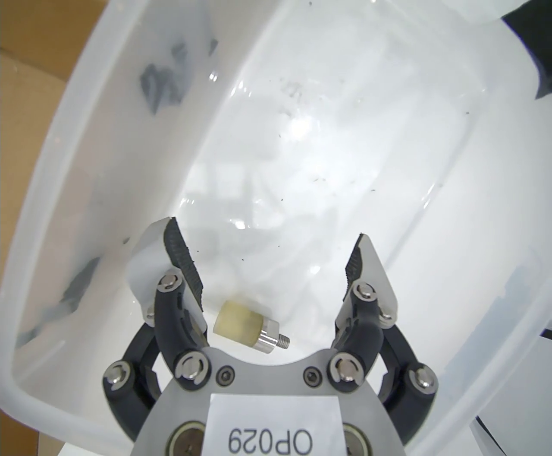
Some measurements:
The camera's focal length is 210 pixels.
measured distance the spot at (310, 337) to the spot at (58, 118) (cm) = 20.3
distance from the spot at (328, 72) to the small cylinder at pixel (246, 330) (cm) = 19.5
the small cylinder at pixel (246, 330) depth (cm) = 15.7
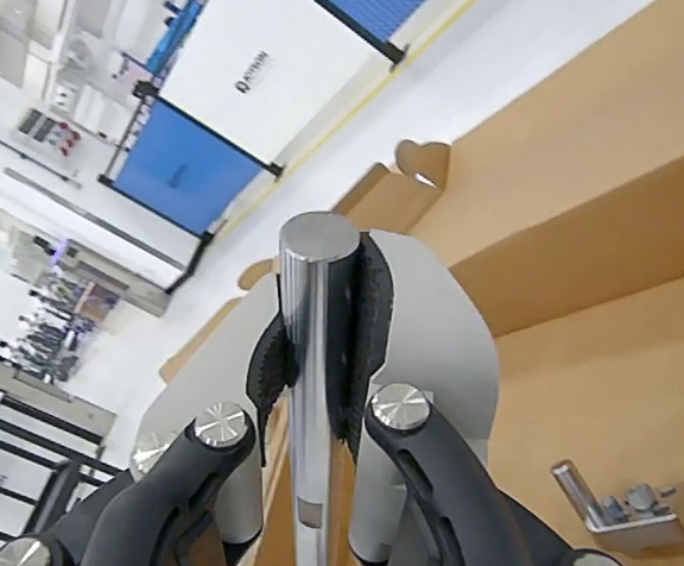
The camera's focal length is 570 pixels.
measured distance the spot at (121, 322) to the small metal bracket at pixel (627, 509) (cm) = 534.6
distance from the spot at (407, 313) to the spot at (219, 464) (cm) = 4.1
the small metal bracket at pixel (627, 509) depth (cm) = 23.1
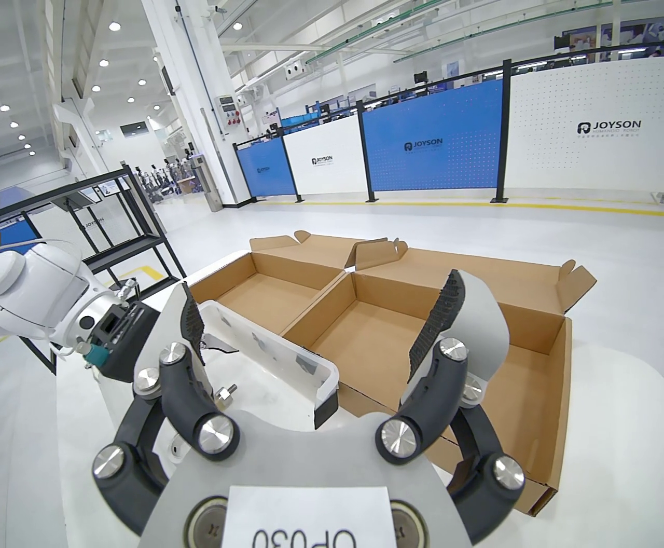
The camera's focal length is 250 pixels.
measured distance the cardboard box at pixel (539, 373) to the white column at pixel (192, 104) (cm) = 468.8
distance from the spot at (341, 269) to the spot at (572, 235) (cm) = 205.7
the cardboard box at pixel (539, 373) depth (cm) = 29.8
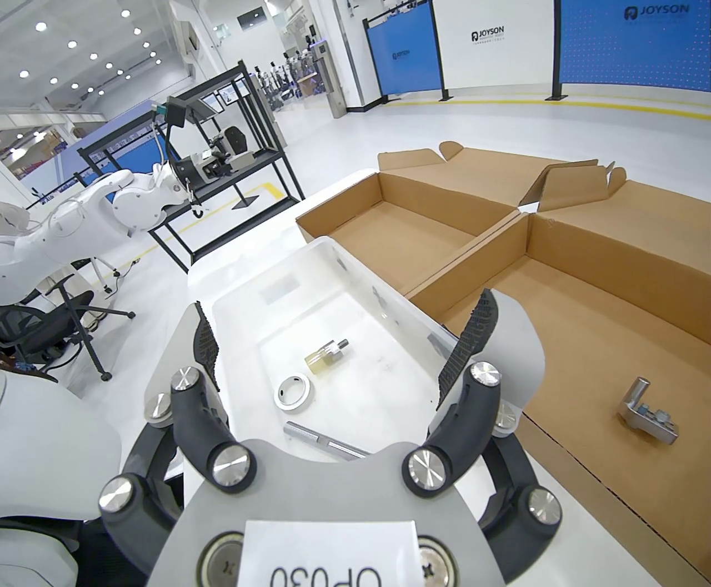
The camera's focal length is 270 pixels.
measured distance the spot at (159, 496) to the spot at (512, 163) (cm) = 60.6
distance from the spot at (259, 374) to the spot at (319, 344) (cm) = 9.7
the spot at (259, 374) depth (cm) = 39.0
